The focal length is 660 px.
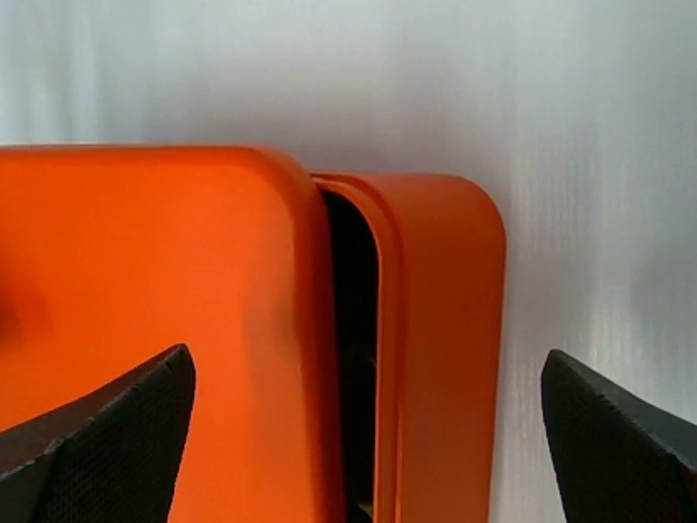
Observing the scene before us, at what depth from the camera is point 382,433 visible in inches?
6.32

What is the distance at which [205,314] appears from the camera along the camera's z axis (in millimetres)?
174

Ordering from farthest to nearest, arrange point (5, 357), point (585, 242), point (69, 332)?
point (5, 357), point (69, 332), point (585, 242)

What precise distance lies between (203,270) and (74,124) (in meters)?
0.235

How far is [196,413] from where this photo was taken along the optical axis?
184mm

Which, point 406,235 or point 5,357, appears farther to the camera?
point 5,357

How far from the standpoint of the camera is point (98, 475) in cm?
10.0

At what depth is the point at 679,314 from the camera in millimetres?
168

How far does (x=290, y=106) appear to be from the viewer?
254 mm

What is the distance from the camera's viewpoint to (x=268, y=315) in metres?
0.161

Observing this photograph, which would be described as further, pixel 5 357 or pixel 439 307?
pixel 5 357

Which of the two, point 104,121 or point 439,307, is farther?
point 104,121

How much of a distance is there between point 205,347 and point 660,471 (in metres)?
0.121

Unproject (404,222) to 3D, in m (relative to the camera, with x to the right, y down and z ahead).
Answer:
(0.013, -0.009, 0.157)

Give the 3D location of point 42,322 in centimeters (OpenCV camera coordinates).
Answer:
(-9.9, 2.0, 21.6)

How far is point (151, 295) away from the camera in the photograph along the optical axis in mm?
184

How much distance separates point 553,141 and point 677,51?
3.9 centimetres

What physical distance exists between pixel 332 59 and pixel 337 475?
0.478 feet

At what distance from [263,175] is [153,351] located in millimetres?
67

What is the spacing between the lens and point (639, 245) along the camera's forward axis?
174 mm

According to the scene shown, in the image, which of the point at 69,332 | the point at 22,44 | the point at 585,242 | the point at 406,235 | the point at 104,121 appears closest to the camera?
the point at 406,235

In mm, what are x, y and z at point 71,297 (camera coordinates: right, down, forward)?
(-85, 11, 204)

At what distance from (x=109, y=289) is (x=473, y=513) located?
0.130 meters
